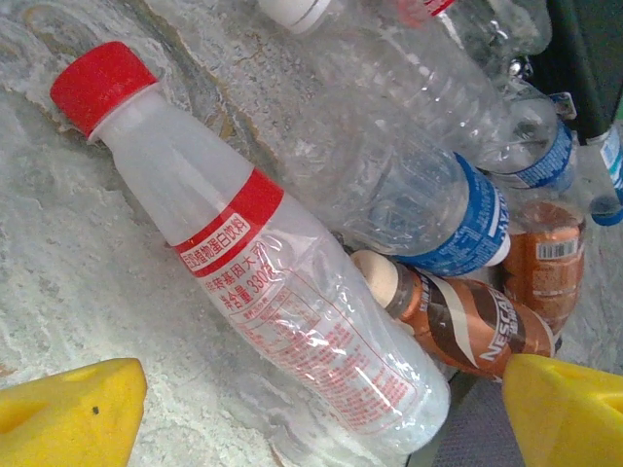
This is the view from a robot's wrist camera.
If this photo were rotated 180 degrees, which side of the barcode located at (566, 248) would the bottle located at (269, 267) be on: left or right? Right.
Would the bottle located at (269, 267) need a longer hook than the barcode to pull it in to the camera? No.
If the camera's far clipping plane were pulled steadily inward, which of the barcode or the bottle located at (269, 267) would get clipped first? The barcode.
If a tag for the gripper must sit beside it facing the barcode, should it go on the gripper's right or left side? Right.
